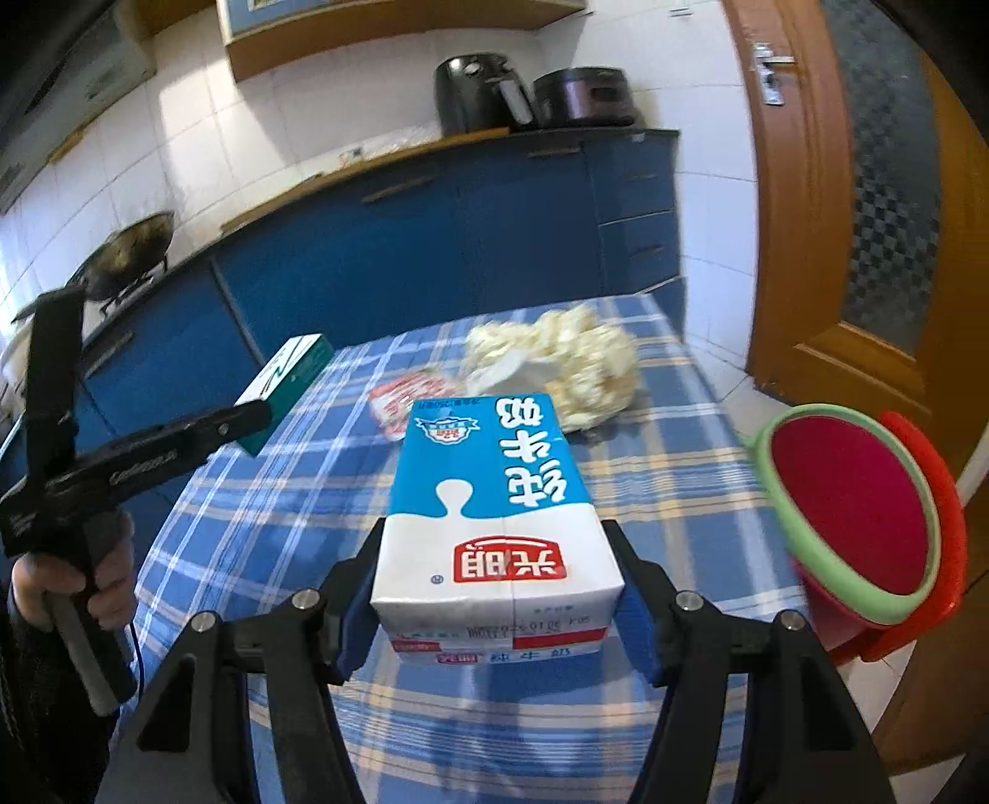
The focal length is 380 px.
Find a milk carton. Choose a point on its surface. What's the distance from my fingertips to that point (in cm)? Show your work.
Where the fingertips would meet: pixel (498, 533), depth ~ 12.9 cm
Milk carton: pixel (496, 565), depth ~ 8.9 cm
Forward = object depth - fingertip depth = 8.9 - 12.9 = -4.0 cm
Right of the fingertips ~ -0.1 cm
Down from the fingertips ~ -0.3 cm
Straight-line distance = sqrt(forward**2 + right**2 + down**2) = sqrt((-4.0)**2 + (-0.1)**2 + (-0.3)**2) = 4.0 cm
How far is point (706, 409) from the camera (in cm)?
25.2
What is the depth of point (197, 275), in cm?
47.3
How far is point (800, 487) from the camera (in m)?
0.336
